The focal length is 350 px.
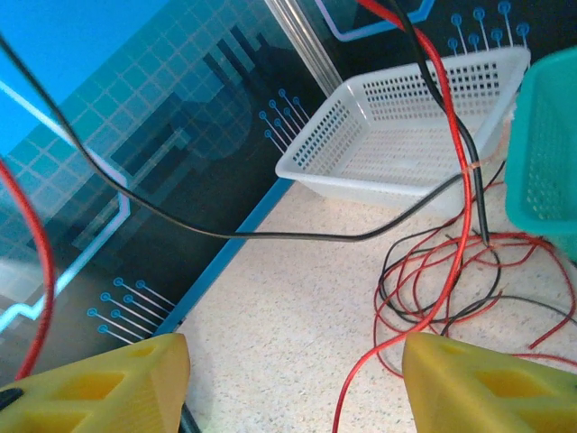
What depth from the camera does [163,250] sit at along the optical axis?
0.731 meters

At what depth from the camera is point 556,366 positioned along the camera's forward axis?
0.319 metres

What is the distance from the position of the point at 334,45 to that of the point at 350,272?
53.5cm

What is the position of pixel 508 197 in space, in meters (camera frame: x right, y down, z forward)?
(0.209, -0.022, 0.334)

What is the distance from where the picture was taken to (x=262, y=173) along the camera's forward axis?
82.6cm

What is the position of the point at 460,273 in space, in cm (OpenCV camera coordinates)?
(20.6, 6.5, 42.5)

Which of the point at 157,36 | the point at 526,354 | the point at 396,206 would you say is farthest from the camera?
the point at 157,36

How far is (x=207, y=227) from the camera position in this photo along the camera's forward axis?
2.545ft

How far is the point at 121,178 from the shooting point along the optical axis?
2.153 feet

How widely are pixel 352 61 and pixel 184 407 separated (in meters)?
0.758

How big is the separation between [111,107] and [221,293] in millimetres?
394

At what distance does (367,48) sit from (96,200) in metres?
0.614

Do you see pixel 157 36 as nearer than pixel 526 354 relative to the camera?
No

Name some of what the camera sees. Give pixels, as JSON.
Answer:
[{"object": "white basket", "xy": [361, 180]}]

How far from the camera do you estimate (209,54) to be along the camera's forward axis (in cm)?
70.0

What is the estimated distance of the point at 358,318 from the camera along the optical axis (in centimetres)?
47.3

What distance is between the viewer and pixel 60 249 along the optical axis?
625mm

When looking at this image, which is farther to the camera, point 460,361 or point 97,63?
point 97,63
